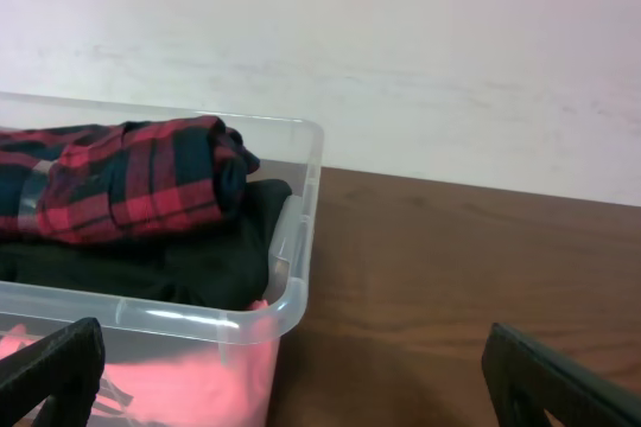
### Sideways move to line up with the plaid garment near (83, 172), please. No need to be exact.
left by 5 inches

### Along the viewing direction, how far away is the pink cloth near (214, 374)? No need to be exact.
approx. 8 inches

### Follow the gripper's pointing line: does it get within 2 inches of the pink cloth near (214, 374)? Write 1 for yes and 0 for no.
0

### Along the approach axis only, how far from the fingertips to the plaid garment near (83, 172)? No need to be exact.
approx. 6 inches

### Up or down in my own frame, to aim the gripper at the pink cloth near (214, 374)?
down

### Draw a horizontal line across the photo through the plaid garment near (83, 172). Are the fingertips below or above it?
below

